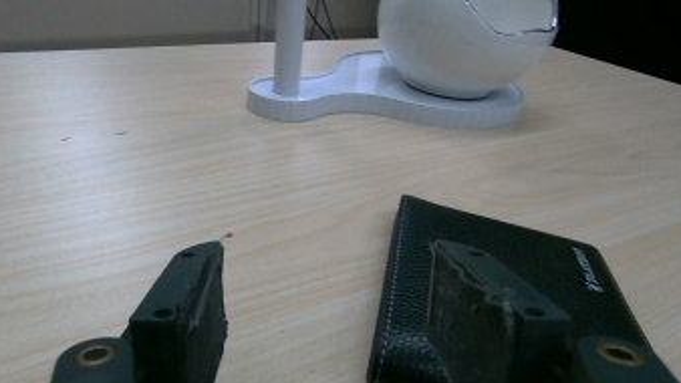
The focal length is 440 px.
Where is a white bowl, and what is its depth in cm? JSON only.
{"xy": [462, 45], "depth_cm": 30.3}
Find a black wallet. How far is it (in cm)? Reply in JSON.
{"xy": [561, 265], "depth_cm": 18.5}
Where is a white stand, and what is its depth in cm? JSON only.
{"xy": [361, 87], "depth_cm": 34.9}
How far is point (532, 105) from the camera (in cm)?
40.1
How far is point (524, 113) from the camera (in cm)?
38.2
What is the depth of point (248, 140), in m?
0.29
